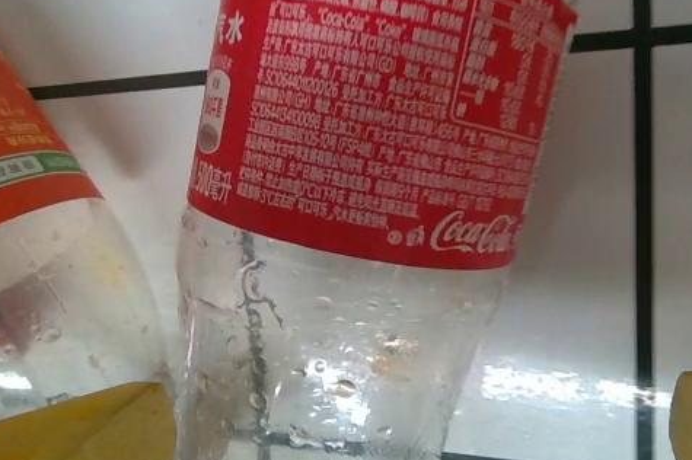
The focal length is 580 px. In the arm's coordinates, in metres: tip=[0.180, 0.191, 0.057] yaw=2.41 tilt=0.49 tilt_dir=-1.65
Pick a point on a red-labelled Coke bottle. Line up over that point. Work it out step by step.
Red-labelled Coke bottle: pixel (378, 104)
Spot straight below the gripper: (477, 327)
Offset right in the picture ≈ -0.001 m
Offset up in the picture ≈ 0.049 m
Picture right, in the arm's axes = (cos(yaw), sin(yaw)) = (cos(2.41), sin(2.41)) = (-0.744, 0.668)
Picture up, in the arm's axes = (-sin(yaw), cos(yaw)) = (-0.668, -0.744)
Move = offset right * picture right + offset up * picture up = -0.001 * (-0.744, 0.668) + 0.049 * (-0.668, -0.744) = (-0.032, -0.037) m
Target = tip + move = (0.180, 0.191) + (-0.032, -0.037) = (0.148, 0.154) m
Distance to move = sqrt((-0.032)^2 + (-0.037)^2) = 0.049 m
Lined up before moving (within 0.02 m)? 0.049 >= 0.02, so no
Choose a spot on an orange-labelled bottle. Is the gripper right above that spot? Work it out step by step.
Orange-labelled bottle: pixel (6, 191)
Spot straight below the gripper: (477, 327)
Offset right in the picture ≈ -0.097 m
Offset up in the picture ≈ 0.035 m
Picture right, in the arm's axes = (cos(yaw), sin(yaw)) = (cos(2.41), sin(2.41)) = (-0.744, 0.668)
Picture up, in the arm's axes = (-sin(yaw), cos(yaw)) = (-0.668, -0.744)
Move = offset right * picture right + offset up * picture up = -0.097 * (-0.744, 0.668) + 0.035 * (-0.668, -0.744) = (0.049, -0.091) m
Target = tip + move = (0.180, 0.191) + (0.049, -0.091) = (0.229, 0.100) m
Distance to move = sqrt(0.049^2 + (-0.091)^2) = 0.103 m
Lined up (within 0.02 m)? 0.103 >= 0.02, so no
